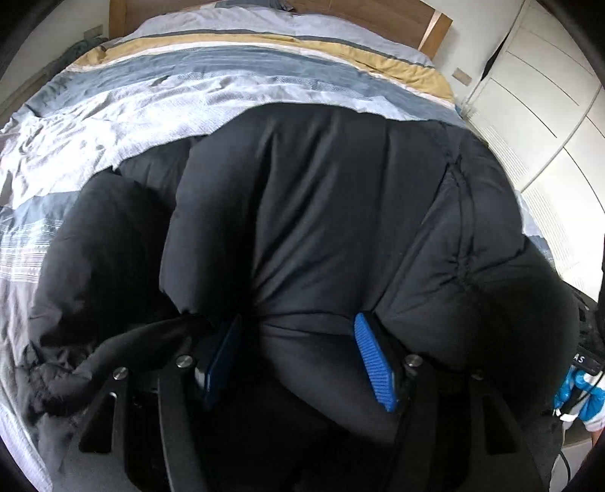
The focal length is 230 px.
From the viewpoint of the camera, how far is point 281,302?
0.11 metres

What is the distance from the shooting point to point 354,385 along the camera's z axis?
9.1 cm

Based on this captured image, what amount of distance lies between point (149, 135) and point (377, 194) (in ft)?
0.90

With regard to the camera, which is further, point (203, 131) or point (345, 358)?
point (203, 131)

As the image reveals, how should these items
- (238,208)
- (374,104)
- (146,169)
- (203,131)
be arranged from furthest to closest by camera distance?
(374,104) → (203,131) → (146,169) → (238,208)

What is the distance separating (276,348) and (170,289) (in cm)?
6.2

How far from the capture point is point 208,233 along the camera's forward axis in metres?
0.10

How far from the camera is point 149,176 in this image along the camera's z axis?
12.3 cm

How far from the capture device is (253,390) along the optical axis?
98mm

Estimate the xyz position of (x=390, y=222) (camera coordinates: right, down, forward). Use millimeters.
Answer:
(43, -16, 105)

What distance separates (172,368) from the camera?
63 mm

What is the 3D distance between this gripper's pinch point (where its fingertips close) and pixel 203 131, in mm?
237

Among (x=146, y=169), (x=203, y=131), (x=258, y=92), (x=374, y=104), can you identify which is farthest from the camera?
(x=374, y=104)

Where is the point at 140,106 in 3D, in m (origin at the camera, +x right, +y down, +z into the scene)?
(-0.250, -0.232, 0.237)

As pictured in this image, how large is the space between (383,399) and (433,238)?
7.6 centimetres

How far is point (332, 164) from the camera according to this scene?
9.8cm

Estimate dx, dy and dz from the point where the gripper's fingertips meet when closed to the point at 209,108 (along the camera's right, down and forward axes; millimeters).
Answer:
(-127, -239, 125)

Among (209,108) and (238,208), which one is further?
(209,108)

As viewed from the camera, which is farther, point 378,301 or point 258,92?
point 258,92

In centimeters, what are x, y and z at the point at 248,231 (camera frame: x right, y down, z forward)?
(-2.4, -1.1, 10.4)

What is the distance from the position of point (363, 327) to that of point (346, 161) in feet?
0.25

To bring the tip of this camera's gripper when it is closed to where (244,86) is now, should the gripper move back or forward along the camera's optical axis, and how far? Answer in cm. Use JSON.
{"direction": "forward", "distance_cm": 17.5}

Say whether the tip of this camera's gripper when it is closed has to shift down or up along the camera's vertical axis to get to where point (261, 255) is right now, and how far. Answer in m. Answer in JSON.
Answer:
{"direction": "up", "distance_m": 0.034}

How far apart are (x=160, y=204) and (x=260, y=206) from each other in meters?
0.07

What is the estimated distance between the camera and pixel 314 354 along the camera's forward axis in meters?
0.10

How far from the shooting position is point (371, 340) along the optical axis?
9.0 cm

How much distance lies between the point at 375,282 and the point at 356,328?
26 millimetres
